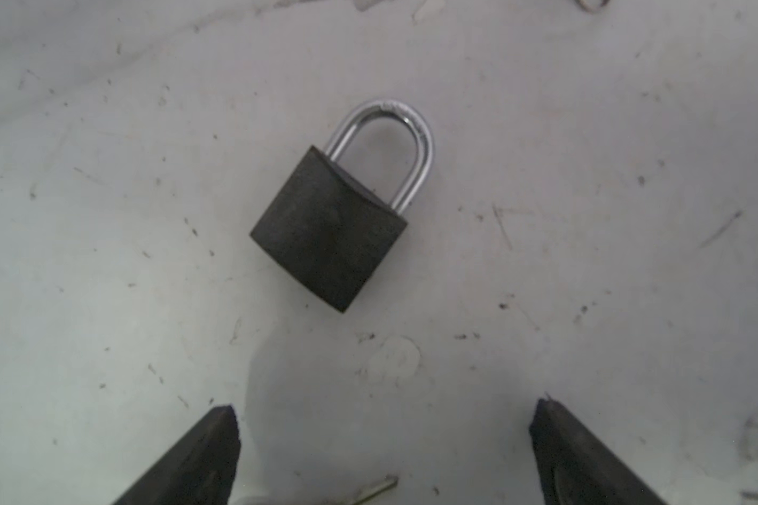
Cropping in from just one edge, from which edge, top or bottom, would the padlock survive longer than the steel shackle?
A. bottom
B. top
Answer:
B
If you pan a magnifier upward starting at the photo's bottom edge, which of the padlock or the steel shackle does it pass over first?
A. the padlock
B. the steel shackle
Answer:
A
